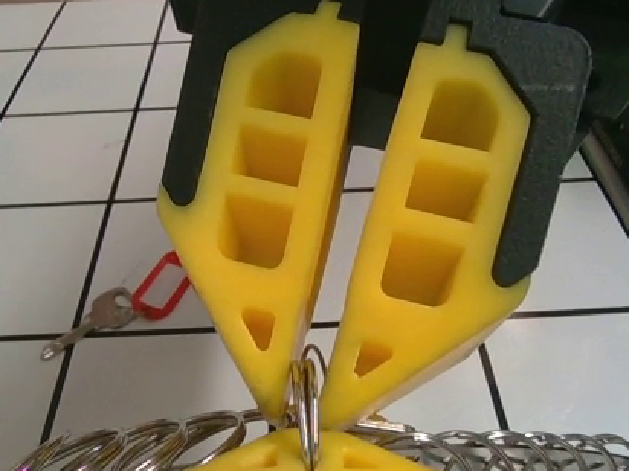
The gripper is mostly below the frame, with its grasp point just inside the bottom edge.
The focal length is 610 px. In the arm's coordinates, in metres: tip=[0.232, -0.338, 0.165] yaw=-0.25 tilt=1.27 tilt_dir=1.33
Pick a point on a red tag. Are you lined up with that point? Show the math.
Red tag: at (148, 310)
Spot straight below the gripper: (311, 460)
Offset right in the picture: about -0.087 m
Offset up in the picture: about 0.154 m
Picture right, in the arm's axes = (cos(yaw), sin(yaw)) = (cos(-0.25), sin(-0.25)) = (0.969, -0.247)
Picture up, in the arm's axes = (-sin(yaw), cos(yaw)) = (0.247, 0.969)
Move = offset right * picture right + offset up * picture up = -0.087 * (0.969, -0.247) + 0.154 * (0.247, 0.969) = (-0.046, 0.171) m
New position = tip + move = (0.232, -0.338) + (-0.046, 0.171) = (0.186, -0.167) m
Length of the move = sqrt((-0.046)^2 + 0.171^2) = 0.177 m
Lined up (within 0.02 m)? 0.177 >= 0.02, so no
